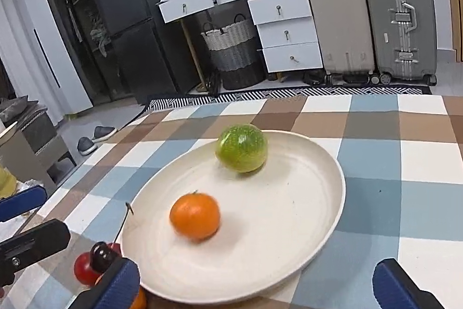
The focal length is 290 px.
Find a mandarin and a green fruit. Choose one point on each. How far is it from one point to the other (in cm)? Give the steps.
Mandarin: pixel (195, 216), depth ≈ 25.0 cm
Green fruit: pixel (243, 147), depth ≈ 29.7 cm
Difference across the image ≈ 7.8 cm
Depth difference = 29.7 - 25.0 = 4.7 cm
Total distance = √(difference across the image² + depth difference²) = √(7.8² + 4.7²) = 9.1 cm
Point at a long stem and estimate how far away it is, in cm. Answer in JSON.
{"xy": [104, 255], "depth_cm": 21.4}
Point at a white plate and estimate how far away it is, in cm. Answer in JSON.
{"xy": [289, 255], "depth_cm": 23.2}
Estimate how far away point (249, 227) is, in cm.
27.0
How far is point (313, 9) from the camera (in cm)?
147.4
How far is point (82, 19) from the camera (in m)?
2.253
